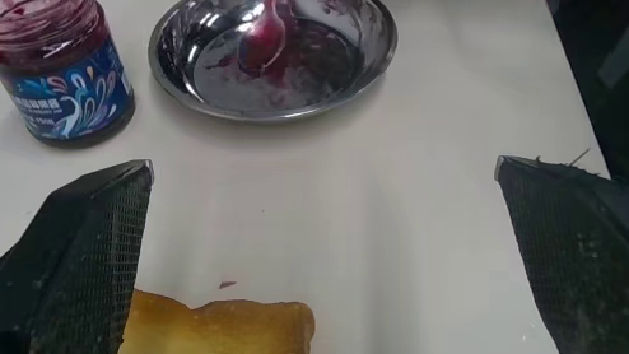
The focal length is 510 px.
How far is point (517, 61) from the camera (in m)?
0.29
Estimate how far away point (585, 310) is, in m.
0.07
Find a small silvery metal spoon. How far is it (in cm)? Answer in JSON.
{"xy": [264, 33], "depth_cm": 31.4}
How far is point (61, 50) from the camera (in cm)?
22.1
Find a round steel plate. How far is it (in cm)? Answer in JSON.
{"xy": [368, 26], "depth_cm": 29.4}
